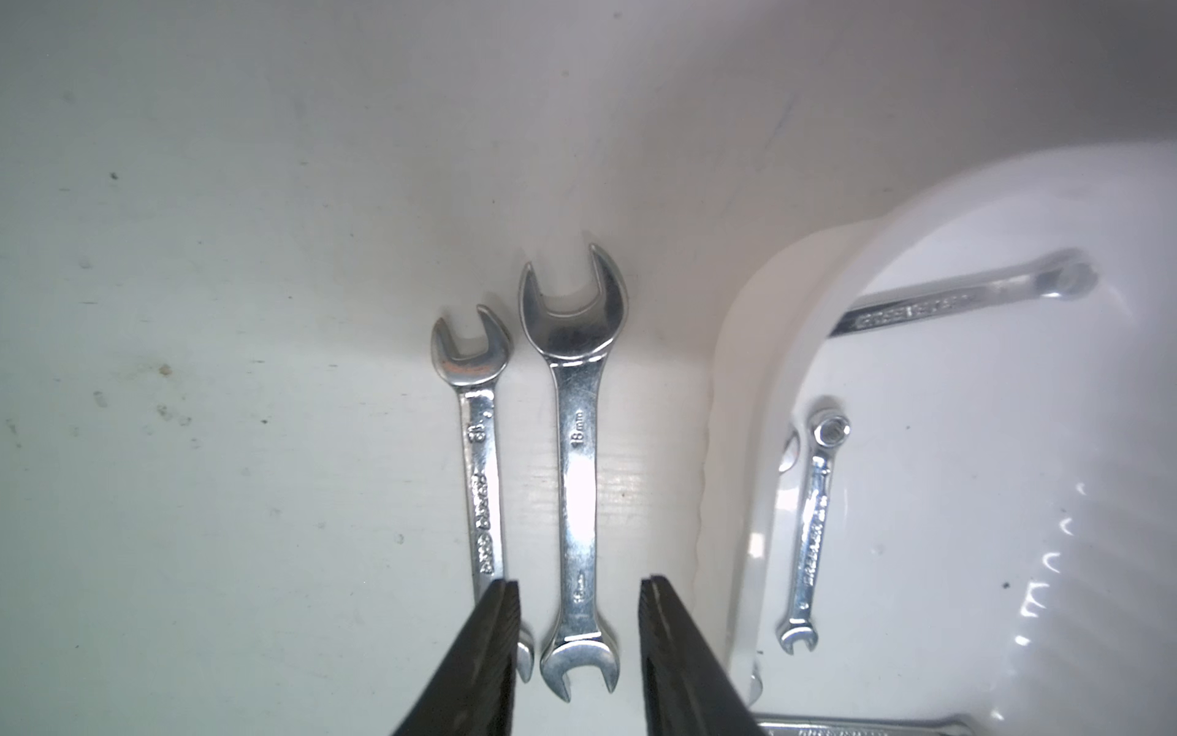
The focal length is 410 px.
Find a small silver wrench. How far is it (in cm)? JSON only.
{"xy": [827, 422], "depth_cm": 14.7}
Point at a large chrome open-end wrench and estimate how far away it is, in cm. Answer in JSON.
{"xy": [570, 338], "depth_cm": 14.0}
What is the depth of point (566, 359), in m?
0.141
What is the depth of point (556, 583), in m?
0.166
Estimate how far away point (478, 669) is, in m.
0.066
